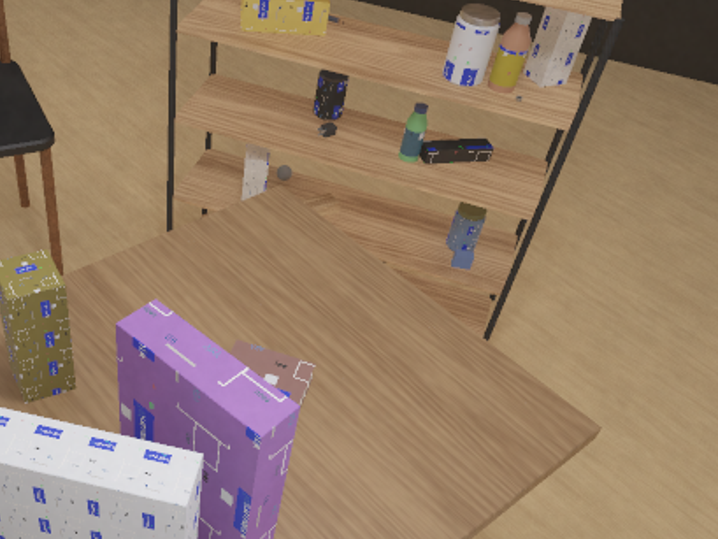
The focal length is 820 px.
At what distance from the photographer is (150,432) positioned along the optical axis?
82.0cm

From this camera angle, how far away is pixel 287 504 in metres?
1.01

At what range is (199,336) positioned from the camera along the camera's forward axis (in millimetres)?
767

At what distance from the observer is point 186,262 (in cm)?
132.7

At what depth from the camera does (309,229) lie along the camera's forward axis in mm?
1451

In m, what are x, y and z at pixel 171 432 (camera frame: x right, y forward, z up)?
(-0.187, 0.790, -0.163)

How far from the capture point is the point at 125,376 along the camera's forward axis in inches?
31.40

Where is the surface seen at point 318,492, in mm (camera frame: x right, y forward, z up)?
(-51, 1031, -286)

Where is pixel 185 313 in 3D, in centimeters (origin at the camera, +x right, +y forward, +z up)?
(-26.8, 123.6, -6.6)

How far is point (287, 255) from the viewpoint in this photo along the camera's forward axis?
138.5 centimetres

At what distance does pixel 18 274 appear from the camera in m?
0.96

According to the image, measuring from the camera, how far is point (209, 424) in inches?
28.88
